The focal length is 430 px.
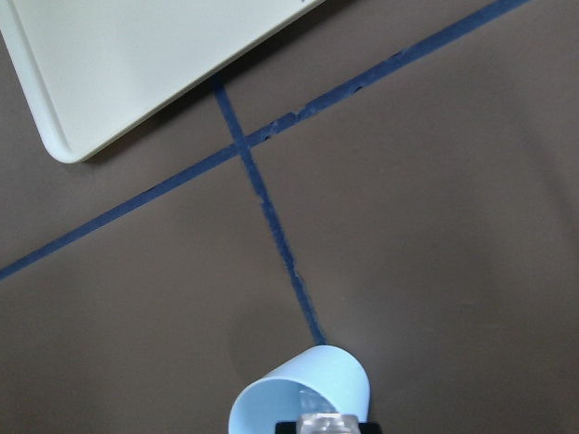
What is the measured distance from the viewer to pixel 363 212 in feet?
0.98

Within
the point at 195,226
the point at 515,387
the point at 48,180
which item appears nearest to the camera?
the point at 515,387

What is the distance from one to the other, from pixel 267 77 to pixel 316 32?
48 millimetres

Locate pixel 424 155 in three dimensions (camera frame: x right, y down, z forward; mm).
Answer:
(89, -41, 282)

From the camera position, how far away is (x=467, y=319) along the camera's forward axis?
10.99 inches

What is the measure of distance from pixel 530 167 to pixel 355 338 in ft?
0.53

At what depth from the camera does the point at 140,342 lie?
1.245 feet

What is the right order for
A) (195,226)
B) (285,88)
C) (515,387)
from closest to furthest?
(515,387)
(285,88)
(195,226)

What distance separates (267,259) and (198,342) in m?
0.10

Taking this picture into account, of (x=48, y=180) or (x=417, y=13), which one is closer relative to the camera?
(x=417, y=13)

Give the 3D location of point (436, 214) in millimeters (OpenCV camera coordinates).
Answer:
(96, -2, 282)

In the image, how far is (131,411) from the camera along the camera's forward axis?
38.8 cm

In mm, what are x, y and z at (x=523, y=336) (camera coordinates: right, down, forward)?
(145, 75, 267)

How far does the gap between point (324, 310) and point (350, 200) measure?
8.2 cm

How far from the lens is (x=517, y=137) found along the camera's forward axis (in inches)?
10.30

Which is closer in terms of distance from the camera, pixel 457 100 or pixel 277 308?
pixel 457 100

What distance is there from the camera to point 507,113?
0.26 m

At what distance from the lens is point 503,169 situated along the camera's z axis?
26.6 centimetres

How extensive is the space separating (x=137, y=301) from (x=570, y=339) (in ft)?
1.06

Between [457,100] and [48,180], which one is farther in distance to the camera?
[48,180]

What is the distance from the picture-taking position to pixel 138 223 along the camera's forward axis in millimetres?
372

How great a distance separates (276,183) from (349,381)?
0.15 m

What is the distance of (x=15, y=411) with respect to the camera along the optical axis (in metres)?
0.45
